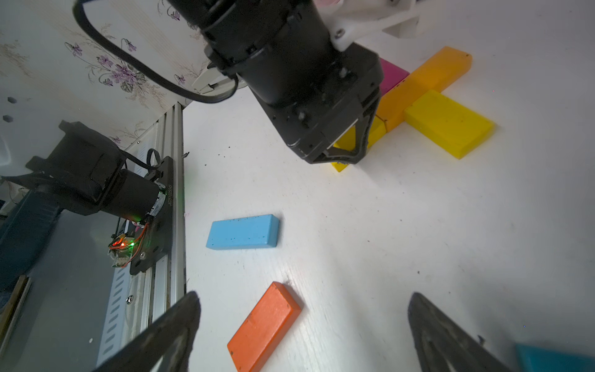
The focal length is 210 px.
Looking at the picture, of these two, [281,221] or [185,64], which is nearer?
[281,221]

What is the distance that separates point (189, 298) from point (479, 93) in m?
0.252

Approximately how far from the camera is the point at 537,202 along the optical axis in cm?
13.1

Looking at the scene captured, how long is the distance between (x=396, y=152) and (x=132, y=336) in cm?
34.7

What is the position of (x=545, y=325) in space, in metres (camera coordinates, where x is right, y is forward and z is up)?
(0.128, 0.108, -0.069)

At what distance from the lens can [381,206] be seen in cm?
17.5

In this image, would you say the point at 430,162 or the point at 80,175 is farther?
the point at 80,175

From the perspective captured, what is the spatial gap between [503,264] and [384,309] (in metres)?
0.075

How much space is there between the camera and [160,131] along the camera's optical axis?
503 mm

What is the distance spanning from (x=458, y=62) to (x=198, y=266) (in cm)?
33.1

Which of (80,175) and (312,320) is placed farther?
(80,175)

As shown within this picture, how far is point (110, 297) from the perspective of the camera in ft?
0.977

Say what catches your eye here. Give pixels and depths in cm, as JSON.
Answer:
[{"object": "loose orange block", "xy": [266, 324], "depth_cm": 16.4}]

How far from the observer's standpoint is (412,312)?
9.1cm

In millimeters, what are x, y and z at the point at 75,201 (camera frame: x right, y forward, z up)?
(-272, 254, -18)

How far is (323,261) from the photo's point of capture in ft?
0.584

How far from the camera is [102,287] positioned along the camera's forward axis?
32.1 cm

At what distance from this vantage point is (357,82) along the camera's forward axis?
0.114 m
